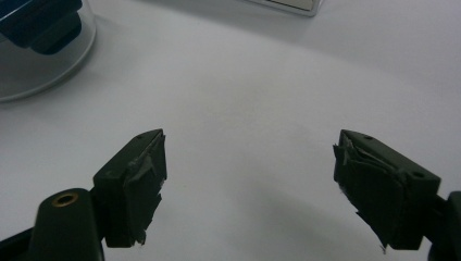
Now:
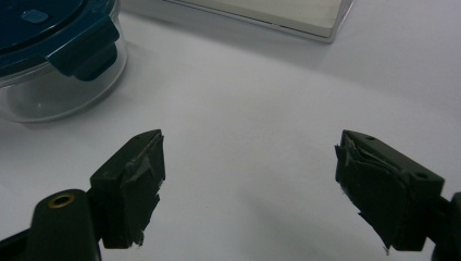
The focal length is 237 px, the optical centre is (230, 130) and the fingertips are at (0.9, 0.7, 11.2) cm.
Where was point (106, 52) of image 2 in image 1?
[67, 22]
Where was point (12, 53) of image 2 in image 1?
out of view
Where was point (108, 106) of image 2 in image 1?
[76, 84]
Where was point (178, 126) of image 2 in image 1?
[156, 107]
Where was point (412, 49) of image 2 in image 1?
[396, 23]
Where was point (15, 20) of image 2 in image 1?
out of view
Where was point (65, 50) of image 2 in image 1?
[17, 17]
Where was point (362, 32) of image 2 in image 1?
[345, 5]
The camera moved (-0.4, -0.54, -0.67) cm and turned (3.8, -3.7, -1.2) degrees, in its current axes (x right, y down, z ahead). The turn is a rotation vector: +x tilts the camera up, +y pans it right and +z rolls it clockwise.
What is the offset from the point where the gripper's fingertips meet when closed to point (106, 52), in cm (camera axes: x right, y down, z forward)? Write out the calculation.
In image 1: (67, 22)
Lens distortion: small
With the camera's turn undone = (67, 22) rotated by (-3.8, 3.7, 1.2) degrees = (95, 41)
Shift in x = 95 - 106 = -11 px
Pixels from centre = 95 - 230 = -135 px
Depth = (focal length × move right - pixels from centre × move ahead) / shift = (237 × (-0.4) - (-135) × (-0.67)) / (-11) = (-94.8 - 90.45) / (-11) = -185.25 / (-11) = 16.8 cm
Right of the camera = (x - centre x) × depth / focal length = (106 - 230) × 16.8 / 237 = -8.8 cm
Down from the camera = (y - centre y) × depth / focal length = (52 - 130) × 16.8 / 237 = -5.5 cm
Offset = (right, down, depth) - fingertips = (-8.8, -5.5, 16.8) - (0.9, 0.7, 11.2) = (-9.7, -6.2, 5.6) cm
Would the fingertips close on that exact spot? no
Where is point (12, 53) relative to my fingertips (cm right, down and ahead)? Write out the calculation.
In image 1: out of view, so can't triangulate
Depth ≈ 14.3 cm
Right of the camera = (x - centre x) × depth / focal length = (12 - 230) × 14.3 / 237 = -13.2 cm
Down from the camera = (y - centre y) × depth / focal length = (53 - 130) × 14.3 / 237 = -4.6 cm
Offset = (right, down, depth) - fingertips = (-13.2, -4.6, 14.3) - (0.9, 0.7, 11.2) = (-14.1, -5.3, 3.1) cm
Would the fingertips close on that exact spot? no
